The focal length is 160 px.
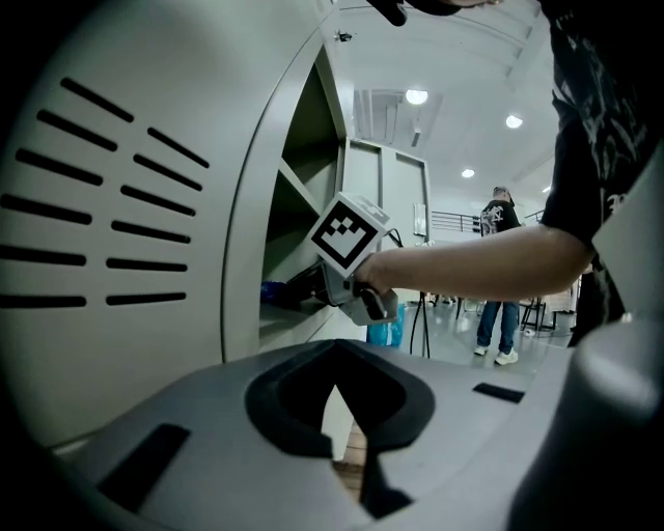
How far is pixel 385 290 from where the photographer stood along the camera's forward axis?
7.98 inches

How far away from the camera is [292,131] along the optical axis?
35.2cm

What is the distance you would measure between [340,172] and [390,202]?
0.484 feet

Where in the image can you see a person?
[498, 280]

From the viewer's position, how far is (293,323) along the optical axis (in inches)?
6.38

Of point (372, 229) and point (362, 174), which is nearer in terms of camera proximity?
point (372, 229)

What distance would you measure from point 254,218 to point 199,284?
0.163ft

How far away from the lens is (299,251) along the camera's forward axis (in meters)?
0.412

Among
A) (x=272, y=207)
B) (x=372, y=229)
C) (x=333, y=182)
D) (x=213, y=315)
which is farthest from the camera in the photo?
(x=333, y=182)

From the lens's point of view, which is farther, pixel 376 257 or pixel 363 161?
pixel 363 161

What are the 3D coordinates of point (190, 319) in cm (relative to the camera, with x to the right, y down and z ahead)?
(-5.9, 2.3, 5.0)

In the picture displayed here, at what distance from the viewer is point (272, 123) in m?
0.084

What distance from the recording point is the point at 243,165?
0.239 ft

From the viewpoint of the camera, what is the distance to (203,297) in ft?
0.188

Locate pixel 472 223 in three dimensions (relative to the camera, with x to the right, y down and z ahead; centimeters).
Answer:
(528.5, -155.0, 464.2)

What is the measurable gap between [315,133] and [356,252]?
412 mm

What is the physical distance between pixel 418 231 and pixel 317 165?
34.2 centimetres

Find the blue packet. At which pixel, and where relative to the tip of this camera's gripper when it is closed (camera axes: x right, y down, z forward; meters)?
[272, 294], offset (-0.103, -0.006, 0.127)

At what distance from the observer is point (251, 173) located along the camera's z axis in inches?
3.07
